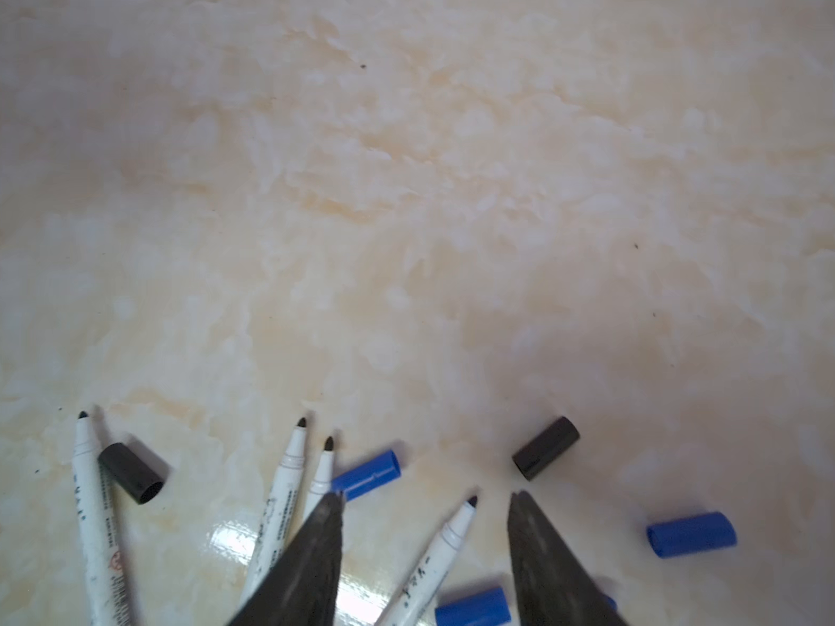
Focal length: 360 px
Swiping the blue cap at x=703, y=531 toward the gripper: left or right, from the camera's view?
Left.
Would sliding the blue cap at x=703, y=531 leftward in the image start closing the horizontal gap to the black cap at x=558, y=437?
Yes.
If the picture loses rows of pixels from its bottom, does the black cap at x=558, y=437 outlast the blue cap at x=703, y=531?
Yes.
